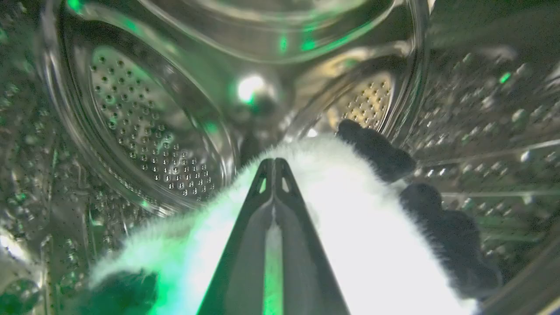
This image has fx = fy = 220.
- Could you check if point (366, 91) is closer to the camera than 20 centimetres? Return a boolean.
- False
